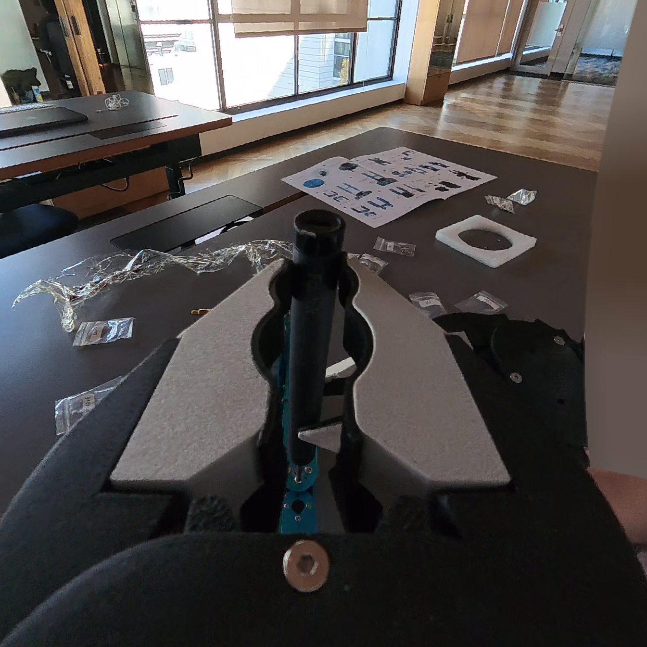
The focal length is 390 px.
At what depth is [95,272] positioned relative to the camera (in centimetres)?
53.3

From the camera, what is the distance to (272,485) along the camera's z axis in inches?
12.21

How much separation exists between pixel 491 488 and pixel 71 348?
0.479m

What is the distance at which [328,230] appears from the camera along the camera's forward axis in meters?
0.118

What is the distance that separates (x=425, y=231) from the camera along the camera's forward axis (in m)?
0.673

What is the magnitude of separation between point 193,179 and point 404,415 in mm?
3840

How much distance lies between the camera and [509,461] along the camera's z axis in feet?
0.226

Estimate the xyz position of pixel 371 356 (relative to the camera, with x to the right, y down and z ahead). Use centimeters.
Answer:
(1.1, 0.7, 9.0)

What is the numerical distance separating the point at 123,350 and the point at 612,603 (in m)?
0.459

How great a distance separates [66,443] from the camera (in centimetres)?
7.2

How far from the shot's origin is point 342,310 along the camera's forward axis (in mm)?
497

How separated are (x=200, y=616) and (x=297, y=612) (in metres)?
0.011

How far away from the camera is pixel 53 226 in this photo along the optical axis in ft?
6.064

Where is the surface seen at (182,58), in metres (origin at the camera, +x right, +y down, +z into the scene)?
(-1.340, -2.547, 3.507)

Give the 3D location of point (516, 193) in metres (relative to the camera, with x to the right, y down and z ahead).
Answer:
(0.392, -0.266, 0.768)

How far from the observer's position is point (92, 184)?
4.156 feet

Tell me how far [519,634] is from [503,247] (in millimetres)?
670
